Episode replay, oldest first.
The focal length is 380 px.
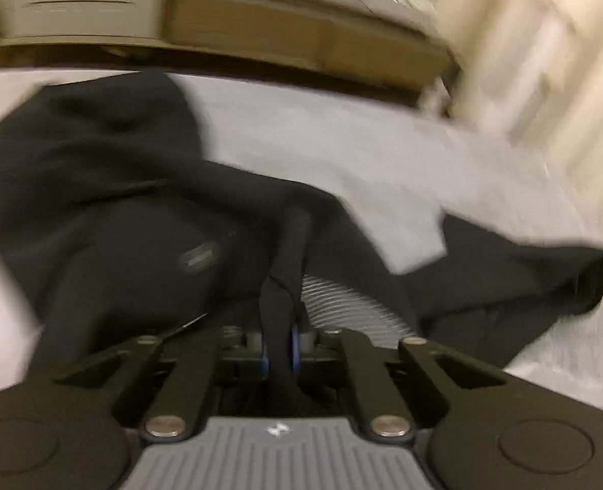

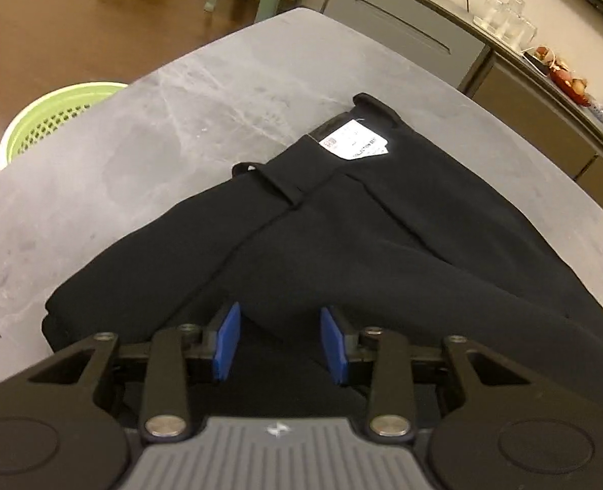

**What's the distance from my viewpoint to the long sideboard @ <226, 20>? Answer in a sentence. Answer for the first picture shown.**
The long sideboard @ <226, 20> has a depth from the camera of 107.8 centimeters.

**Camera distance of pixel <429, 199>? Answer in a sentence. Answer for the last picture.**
From where the picture was taken, pixel <429, 199> is about 26.2 centimeters away.

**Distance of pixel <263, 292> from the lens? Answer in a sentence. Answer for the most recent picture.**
From the lens, pixel <263, 292> is about 16.1 centimeters away.

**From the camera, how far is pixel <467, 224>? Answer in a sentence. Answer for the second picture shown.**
The camera sees pixel <467, 224> at a depth of 25.9 centimeters.

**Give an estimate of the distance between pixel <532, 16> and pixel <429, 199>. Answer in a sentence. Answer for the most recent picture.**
The Euclidean distance from pixel <532, 16> to pixel <429, 199> measures 157.1 centimeters.

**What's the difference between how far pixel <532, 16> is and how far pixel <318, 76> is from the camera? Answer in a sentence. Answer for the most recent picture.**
The range offset of pixel <532, 16> beyond pixel <318, 76> is 79.7 centimeters.

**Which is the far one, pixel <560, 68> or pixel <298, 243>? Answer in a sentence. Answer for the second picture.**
As for pixel <560, 68> and pixel <298, 243>, the farther away is pixel <560, 68>.

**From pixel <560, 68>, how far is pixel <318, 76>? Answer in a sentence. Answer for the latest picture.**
The distance separating pixel <560, 68> and pixel <318, 76> is roughly 142.9 centimeters.

